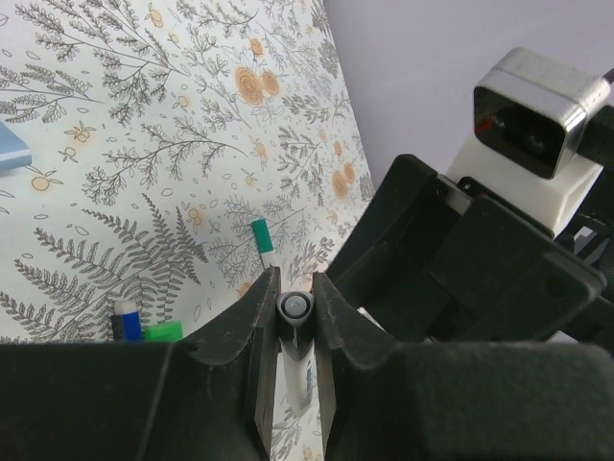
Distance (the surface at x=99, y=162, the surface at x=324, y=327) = 8.3 in
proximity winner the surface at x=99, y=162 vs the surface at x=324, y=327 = the surface at x=324, y=327
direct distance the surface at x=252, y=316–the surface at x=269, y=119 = 13.2 in
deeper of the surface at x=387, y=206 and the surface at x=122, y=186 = the surface at x=122, y=186
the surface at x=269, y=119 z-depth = 15.7 in
